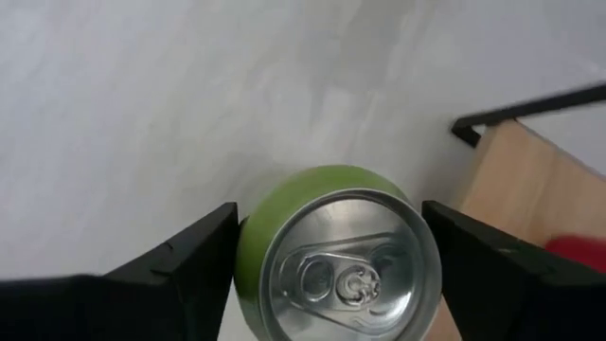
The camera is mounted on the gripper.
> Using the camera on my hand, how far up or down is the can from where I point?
Estimate: 0.4 cm down.
